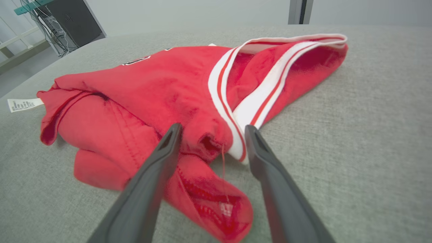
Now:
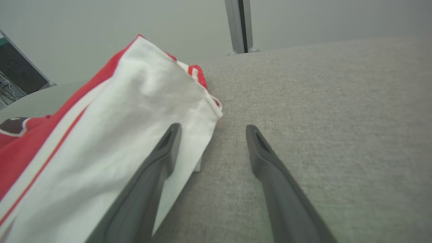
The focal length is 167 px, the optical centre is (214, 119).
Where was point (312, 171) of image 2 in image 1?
[378, 92]
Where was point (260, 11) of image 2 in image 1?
out of view
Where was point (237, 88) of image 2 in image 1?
hidden
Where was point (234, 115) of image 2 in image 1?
hidden
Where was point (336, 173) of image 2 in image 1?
[395, 95]
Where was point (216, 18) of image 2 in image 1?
out of view
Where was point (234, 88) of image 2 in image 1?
hidden
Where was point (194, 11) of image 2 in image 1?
out of view
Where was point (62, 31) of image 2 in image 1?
out of view
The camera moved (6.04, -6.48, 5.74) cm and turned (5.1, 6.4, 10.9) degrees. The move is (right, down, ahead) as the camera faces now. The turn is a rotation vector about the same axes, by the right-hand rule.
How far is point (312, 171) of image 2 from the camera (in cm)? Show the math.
In image 1: (378, 92)
Lens distortion: too large to triangulate
Depth ≈ 9.6 cm
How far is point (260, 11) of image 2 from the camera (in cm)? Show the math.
In image 1: out of view, so can't triangulate
Depth ≈ 45.5 cm
